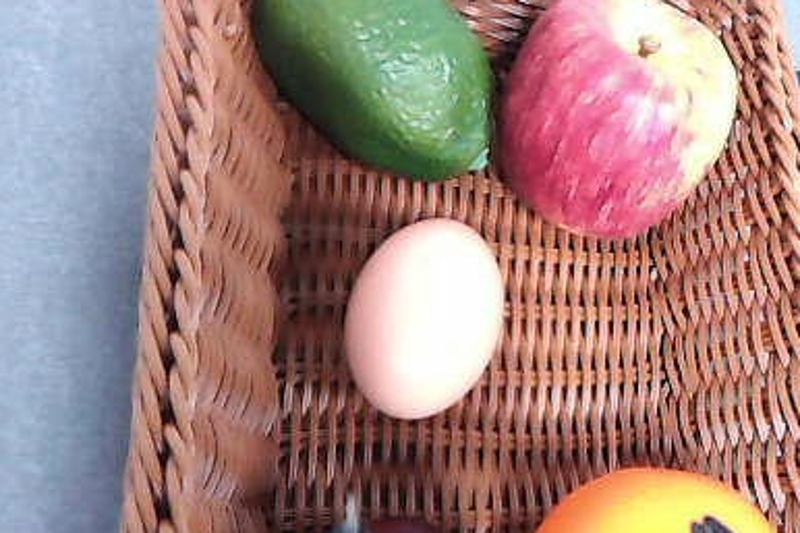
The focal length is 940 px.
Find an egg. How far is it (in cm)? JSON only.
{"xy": [425, 293], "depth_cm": 25.9}
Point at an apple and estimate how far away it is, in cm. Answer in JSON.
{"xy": [620, 96], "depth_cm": 26.9}
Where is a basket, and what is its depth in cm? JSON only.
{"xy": [684, 345], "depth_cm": 32.2}
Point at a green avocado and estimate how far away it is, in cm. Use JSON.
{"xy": [367, 48], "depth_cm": 26.8}
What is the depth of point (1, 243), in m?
0.275
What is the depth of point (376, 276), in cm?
26.4
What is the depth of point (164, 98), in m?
0.239
